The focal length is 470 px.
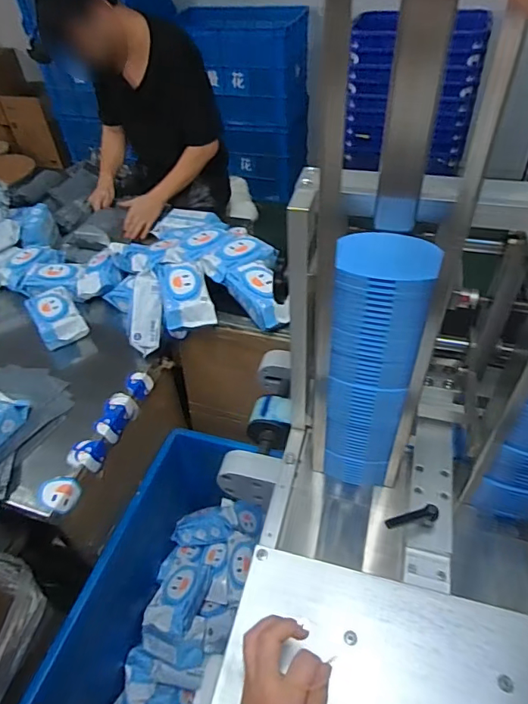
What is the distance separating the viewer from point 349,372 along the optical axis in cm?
51.2

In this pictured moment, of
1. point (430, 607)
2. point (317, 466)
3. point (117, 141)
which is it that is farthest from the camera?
point (117, 141)

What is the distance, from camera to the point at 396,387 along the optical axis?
1.669ft

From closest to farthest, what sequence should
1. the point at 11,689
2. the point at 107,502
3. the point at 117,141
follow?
the point at 11,689 < the point at 107,502 < the point at 117,141

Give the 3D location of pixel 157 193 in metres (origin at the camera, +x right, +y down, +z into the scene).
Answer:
(-0.330, -0.494, 1.463)

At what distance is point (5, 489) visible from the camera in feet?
2.872

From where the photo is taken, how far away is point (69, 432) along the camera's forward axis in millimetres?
1010

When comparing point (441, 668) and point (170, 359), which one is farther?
point (170, 359)

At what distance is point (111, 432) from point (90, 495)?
0.130 metres

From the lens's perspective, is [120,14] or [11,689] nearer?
[11,689]

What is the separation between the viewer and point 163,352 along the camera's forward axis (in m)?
1.121

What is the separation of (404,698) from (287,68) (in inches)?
110.22

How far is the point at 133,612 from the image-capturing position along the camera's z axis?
3.766 ft

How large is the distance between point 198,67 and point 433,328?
1.353m

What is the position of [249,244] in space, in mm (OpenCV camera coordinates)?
(-35, -263, 1148)

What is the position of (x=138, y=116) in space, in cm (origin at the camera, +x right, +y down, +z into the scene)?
(-39.9, -74.5, 148.8)

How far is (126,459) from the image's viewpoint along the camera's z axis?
3.488 ft

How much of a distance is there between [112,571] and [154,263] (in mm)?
722

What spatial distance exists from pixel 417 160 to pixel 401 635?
1.524 ft

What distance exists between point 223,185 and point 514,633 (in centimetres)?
155.7

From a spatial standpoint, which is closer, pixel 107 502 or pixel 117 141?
pixel 107 502

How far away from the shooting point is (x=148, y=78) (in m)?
1.411

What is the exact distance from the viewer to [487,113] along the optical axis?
31.7 centimetres
